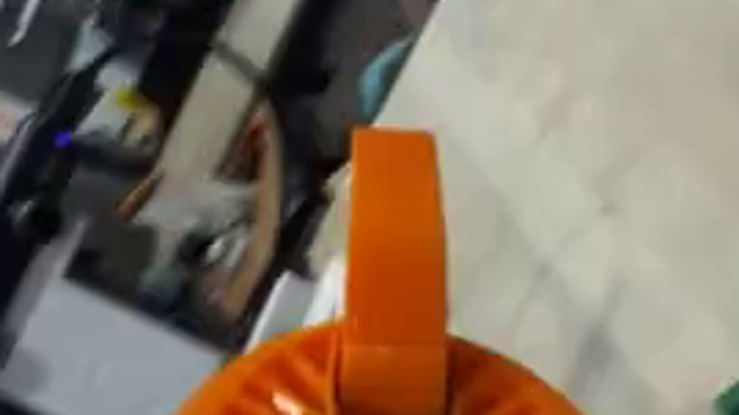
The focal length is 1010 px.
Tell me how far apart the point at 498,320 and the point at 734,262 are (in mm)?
197

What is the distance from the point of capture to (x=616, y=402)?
0.49m

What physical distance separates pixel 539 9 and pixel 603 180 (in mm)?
220

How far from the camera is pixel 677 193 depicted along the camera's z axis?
20.14 inches

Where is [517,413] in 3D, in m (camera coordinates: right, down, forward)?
(0.024, 0.033, 0.159)

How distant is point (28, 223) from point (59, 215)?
1.6 centimetres

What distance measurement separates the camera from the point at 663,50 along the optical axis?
1.899 feet

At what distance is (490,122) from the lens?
0.76 metres

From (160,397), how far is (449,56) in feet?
1.81

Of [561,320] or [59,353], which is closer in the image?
[59,353]

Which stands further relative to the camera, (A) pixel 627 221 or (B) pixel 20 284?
(A) pixel 627 221

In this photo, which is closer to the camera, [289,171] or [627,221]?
[627,221]

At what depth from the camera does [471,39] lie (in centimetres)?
86.0

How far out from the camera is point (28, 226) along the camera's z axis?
16.71 inches

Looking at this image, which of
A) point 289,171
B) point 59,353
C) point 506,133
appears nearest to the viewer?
point 59,353

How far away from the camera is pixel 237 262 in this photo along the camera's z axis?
1.64 meters

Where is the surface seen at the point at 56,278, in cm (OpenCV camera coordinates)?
(-13.3, 3.1, 42.7)

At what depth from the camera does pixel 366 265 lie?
0.540 ft

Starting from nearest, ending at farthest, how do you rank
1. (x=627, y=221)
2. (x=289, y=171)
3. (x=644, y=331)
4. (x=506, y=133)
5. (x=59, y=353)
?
(x=59, y=353), (x=644, y=331), (x=627, y=221), (x=506, y=133), (x=289, y=171)

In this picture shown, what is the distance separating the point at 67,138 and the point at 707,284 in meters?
0.29

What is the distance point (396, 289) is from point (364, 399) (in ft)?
0.06

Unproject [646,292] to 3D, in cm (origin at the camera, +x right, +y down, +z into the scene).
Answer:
(13.9, 4.3, 50.1)

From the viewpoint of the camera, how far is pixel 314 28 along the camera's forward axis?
2258 millimetres
